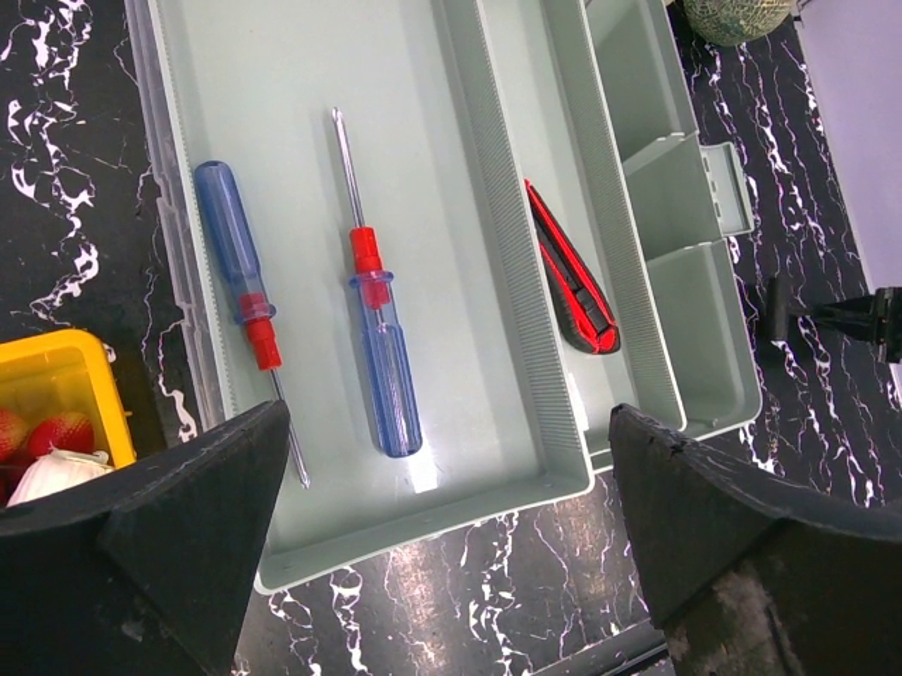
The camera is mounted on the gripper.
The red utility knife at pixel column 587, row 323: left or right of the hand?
right

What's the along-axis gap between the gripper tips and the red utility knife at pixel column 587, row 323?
18.6cm

